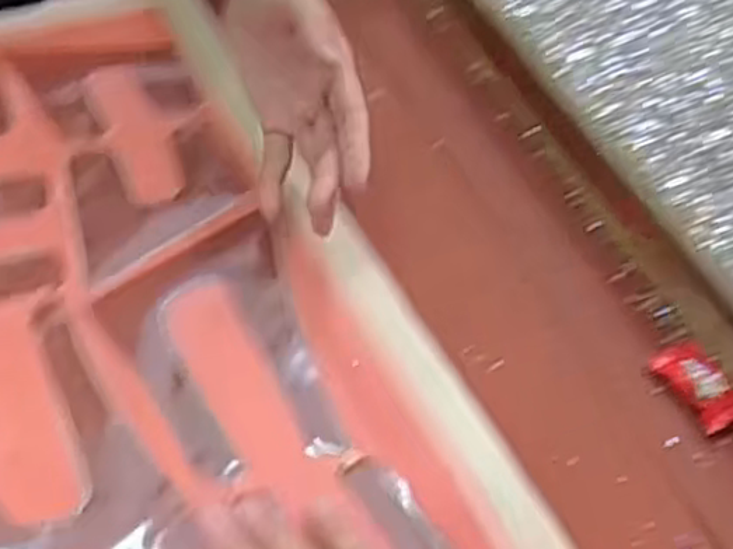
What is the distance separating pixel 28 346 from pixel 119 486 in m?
0.090

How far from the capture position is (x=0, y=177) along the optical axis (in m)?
0.559

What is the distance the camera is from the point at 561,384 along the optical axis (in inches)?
19.15

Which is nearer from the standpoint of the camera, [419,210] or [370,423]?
[370,423]

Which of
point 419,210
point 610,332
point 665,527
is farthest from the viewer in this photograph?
point 419,210

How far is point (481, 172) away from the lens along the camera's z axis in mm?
585

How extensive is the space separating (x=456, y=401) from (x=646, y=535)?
0.107 metres

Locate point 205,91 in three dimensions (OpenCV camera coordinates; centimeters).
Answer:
(-10.0, -11.3, 60.9)

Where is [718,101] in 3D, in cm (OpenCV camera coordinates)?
(22.6, -11.1, 62.8)

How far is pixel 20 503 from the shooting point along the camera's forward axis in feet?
1.415

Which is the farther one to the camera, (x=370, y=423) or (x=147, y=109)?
(x=147, y=109)

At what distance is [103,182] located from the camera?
0.559m

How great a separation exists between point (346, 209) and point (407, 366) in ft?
0.356

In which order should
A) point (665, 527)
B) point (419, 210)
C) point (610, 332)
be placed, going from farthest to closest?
point (419, 210), point (610, 332), point (665, 527)

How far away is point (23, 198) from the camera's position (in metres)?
0.548

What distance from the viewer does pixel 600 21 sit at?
2.222ft

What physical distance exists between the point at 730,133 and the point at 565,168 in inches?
4.44

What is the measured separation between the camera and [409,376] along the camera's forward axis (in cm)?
48.6

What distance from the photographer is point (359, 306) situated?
1.675ft

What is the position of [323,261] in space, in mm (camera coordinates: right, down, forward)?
(-23, -7, 527)

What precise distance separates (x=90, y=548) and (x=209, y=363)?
10.3 centimetres

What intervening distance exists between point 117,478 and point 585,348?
0.238 meters

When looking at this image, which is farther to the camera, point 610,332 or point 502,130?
point 502,130
